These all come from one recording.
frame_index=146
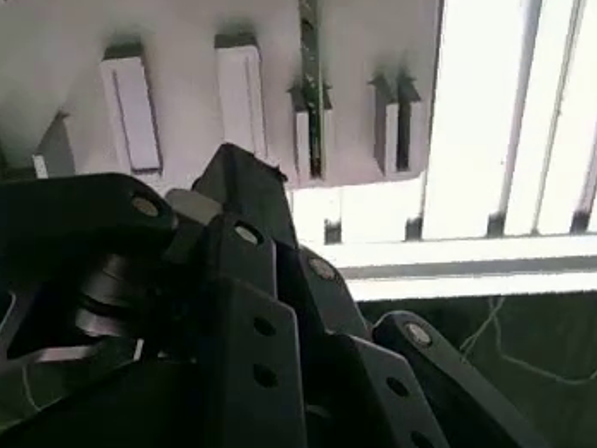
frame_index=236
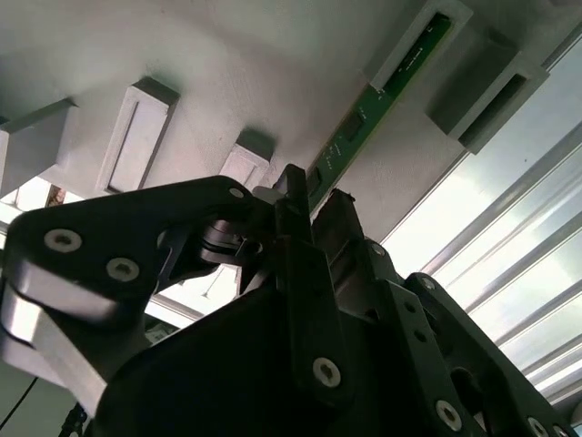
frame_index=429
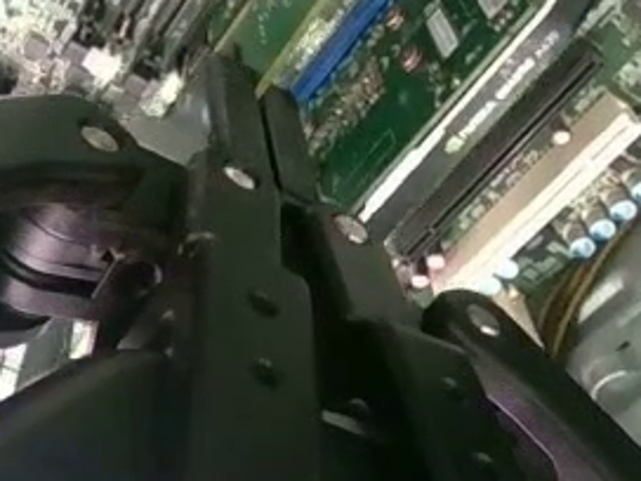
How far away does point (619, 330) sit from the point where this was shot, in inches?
12.6 in
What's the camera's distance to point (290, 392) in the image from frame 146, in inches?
3.4 in
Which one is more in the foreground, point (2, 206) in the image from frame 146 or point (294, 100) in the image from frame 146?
point (2, 206) in the image from frame 146
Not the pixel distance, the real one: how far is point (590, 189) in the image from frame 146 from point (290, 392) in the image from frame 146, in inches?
11.7 in
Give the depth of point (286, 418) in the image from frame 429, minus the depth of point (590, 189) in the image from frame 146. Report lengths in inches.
-10.4 in
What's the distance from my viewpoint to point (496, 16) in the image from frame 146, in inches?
11.6 in
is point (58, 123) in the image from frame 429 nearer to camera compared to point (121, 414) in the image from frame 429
no
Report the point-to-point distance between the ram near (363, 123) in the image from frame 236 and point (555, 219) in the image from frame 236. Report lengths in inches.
4.9 in
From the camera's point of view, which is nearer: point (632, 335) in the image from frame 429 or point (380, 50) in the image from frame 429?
point (380, 50) in the image from frame 429
